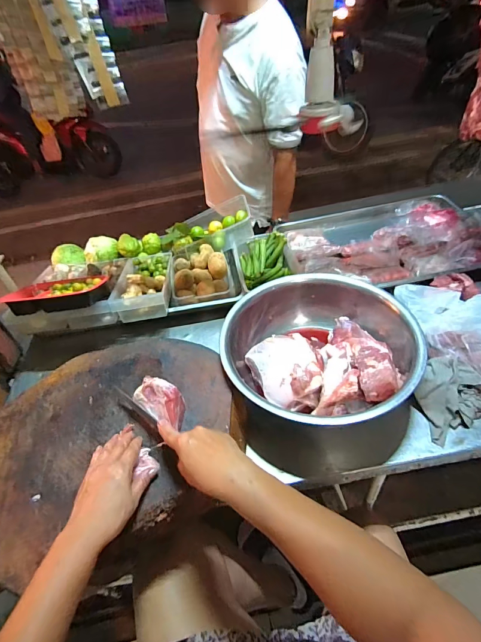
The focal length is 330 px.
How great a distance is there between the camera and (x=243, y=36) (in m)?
0.927

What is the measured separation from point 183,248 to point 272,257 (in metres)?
0.259

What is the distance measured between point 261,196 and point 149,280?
60.5 cm

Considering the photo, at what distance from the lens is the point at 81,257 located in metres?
1.009

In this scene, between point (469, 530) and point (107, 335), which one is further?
point (469, 530)

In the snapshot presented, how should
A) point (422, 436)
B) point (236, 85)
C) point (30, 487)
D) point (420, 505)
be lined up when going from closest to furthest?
point (30, 487) < point (422, 436) < point (236, 85) < point (420, 505)

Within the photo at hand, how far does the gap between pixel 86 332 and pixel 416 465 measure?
0.800 metres

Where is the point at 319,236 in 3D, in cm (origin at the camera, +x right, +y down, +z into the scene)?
(24.1, -25.8, 101.7)

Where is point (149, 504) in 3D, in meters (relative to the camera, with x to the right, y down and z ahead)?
(-0.129, 0.260, 0.474)

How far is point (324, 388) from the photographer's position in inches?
23.64

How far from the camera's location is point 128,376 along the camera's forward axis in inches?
25.46

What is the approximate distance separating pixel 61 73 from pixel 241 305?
54.6 cm

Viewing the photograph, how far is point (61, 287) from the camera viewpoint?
0.746m

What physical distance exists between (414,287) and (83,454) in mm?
754

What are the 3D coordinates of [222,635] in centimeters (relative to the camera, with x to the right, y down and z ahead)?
(-2.5, 44.4, 47.2)

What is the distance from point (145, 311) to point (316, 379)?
438mm

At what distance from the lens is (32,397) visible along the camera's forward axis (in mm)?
625

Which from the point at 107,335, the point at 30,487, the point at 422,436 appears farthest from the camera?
the point at 107,335

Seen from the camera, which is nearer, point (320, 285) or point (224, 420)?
point (224, 420)

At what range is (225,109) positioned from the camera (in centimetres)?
104.6

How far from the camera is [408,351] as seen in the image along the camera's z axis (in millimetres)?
618

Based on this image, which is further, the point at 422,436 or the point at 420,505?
the point at 420,505

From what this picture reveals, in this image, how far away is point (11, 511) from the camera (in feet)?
1.583
